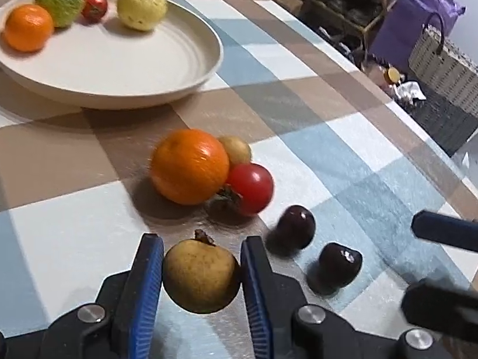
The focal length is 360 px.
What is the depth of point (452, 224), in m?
0.184
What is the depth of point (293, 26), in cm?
48.3
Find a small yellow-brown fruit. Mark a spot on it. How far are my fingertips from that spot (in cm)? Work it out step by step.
Where the fingertips would meet: pixel (200, 246), depth ~ 13.1 cm
Small yellow-brown fruit: pixel (202, 278), depth ~ 10.8 cm
Forward = object depth - fingertip depth = 10.8 - 13.1 = -2.3 cm
Right of the fingertips ~ 0.1 cm
Down from the fingertips ~ 0.5 cm
Straight-line distance = sqrt(forward**2 + right**2 + down**2) = sqrt((-2.3)**2 + 0.1**2 + 0.5**2) = 2.4 cm
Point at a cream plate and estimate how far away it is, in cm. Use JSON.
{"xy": [106, 75], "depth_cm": 27.0}
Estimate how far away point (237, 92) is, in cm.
30.8
